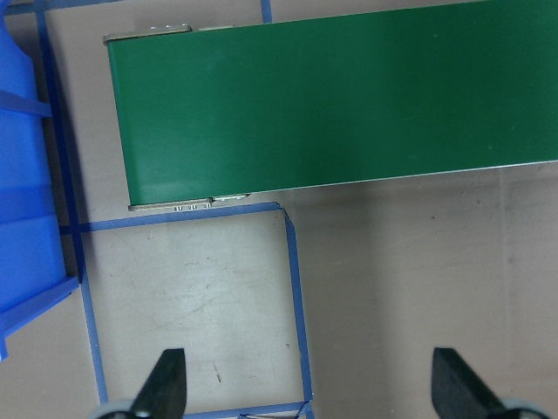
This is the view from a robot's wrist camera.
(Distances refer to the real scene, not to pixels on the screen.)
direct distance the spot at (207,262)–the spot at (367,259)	18.2 cm
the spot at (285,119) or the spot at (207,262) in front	The spot at (285,119)
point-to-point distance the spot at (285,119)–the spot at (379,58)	10.1 cm
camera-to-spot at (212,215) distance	45.1 cm
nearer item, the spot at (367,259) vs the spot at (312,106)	The spot at (312,106)
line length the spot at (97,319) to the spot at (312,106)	33.9 cm
